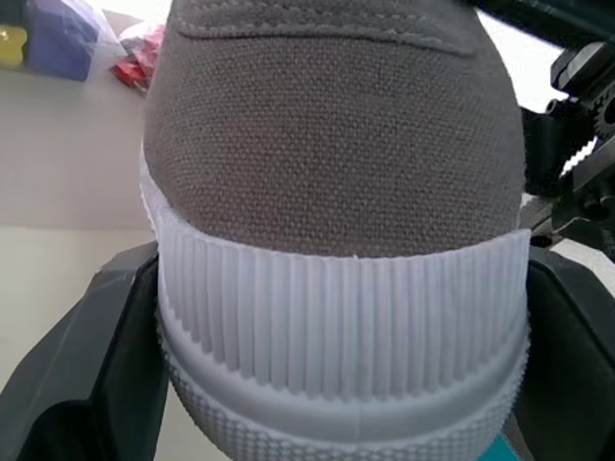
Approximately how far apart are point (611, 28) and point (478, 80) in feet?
0.155

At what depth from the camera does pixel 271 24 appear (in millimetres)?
67

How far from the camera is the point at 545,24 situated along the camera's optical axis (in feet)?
0.320

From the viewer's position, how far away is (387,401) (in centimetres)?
6.5

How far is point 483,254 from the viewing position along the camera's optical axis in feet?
0.225

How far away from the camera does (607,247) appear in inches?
5.31

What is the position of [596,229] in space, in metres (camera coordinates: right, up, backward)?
(0.069, 0.000, -0.129)

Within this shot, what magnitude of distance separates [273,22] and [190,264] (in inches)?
1.28

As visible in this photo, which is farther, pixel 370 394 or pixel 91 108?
pixel 91 108

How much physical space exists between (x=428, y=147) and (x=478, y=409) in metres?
0.035

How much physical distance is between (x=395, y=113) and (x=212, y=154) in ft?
0.078

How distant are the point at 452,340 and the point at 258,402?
0.025 meters

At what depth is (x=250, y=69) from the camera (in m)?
0.067

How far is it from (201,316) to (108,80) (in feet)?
1.505

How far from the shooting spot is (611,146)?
4.59 inches

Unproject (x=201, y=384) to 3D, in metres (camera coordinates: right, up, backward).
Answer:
(-0.014, -0.021, -0.070)

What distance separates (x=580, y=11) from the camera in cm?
9.7

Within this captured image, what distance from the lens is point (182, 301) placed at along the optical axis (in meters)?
0.071

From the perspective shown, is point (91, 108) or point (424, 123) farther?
point (91, 108)

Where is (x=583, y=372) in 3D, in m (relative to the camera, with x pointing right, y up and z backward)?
(0.035, -0.018, -0.069)
